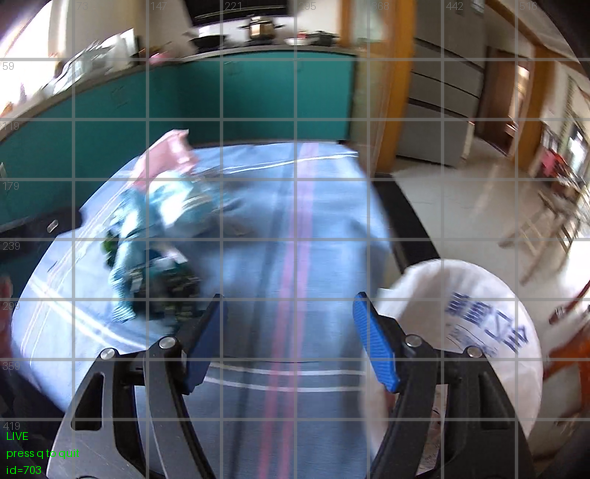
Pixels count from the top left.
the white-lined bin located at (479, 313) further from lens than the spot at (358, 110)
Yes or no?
no
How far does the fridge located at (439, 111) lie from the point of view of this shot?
approximately 1243 mm
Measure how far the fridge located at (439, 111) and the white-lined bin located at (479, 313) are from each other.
approximately 1698 mm
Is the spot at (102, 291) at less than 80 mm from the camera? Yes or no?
no
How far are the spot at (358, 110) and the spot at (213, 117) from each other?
approximately 1076 mm
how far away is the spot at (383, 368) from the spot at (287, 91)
approximately 1724 mm
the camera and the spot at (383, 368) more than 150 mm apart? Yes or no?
no
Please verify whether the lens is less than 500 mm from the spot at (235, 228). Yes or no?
yes
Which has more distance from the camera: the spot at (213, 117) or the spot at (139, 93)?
the spot at (213, 117)
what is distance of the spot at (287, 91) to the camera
approximately 1387 mm
